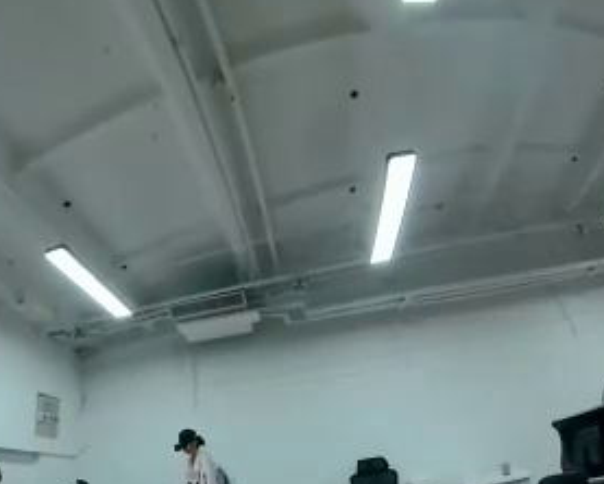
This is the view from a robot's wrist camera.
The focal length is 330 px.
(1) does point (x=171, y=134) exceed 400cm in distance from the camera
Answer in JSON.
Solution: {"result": false}
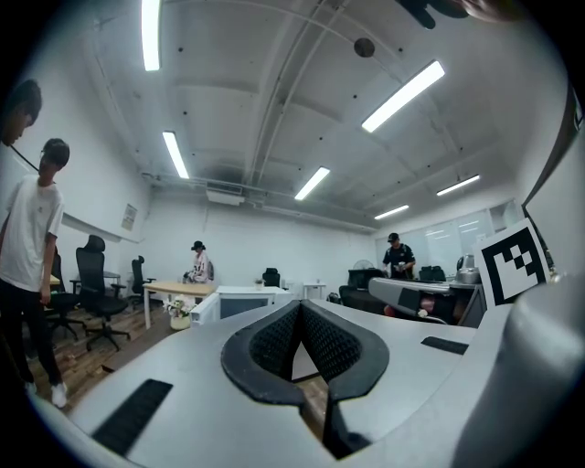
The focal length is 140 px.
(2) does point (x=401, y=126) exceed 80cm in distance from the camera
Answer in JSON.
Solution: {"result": true}
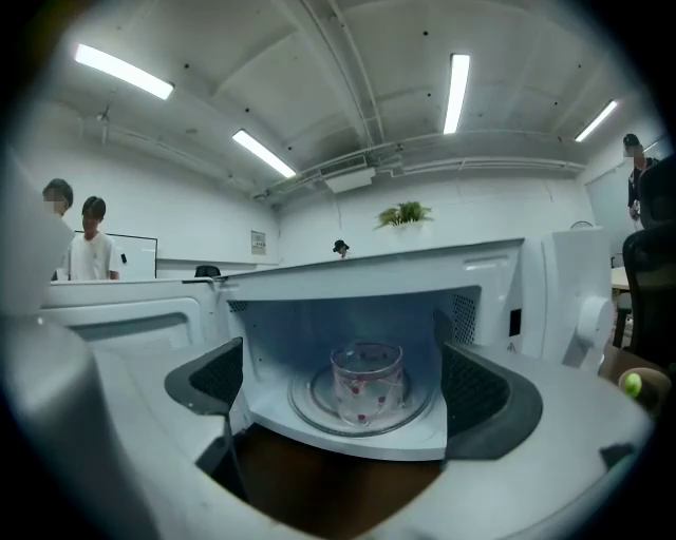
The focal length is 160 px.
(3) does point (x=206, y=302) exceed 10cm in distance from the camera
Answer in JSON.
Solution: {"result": true}
